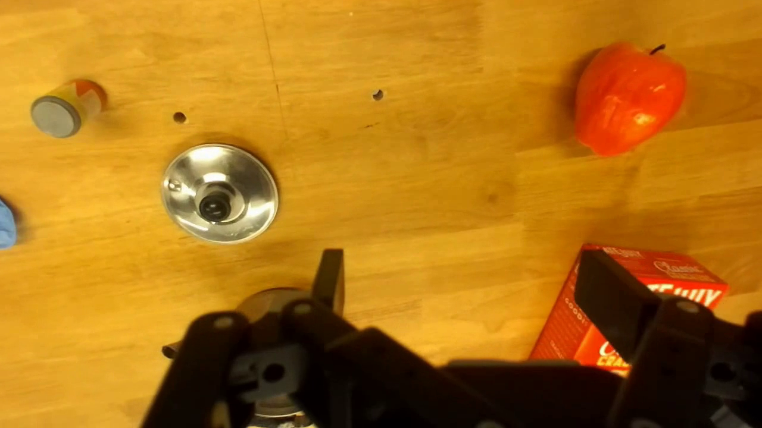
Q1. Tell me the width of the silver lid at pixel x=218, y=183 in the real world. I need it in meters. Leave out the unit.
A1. 0.095

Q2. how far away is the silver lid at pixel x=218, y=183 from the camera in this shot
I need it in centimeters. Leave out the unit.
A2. 36.2

